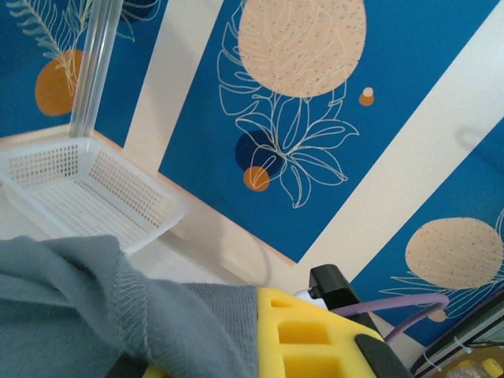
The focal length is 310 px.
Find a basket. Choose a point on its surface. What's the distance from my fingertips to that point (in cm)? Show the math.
Where the fingertips would meet: at (257, 303), depth ~ 9.4 cm
Basket: at (74, 187), depth ~ 77.3 cm
Ahead = object depth - fingertip depth = 77.3 - 9.4 = 67.9 cm
Right of the fingertips ~ -44.9 cm
Down from the fingertips ~ -3.9 cm
Distance = sqrt(ahead**2 + right**2 + down**2) = sqrt(67.9**2 + (-44.9)**2 + (-3.9)**2) = 81.5 cm
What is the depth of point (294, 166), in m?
0.661
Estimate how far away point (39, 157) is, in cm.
68.9
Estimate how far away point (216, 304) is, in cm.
8.0
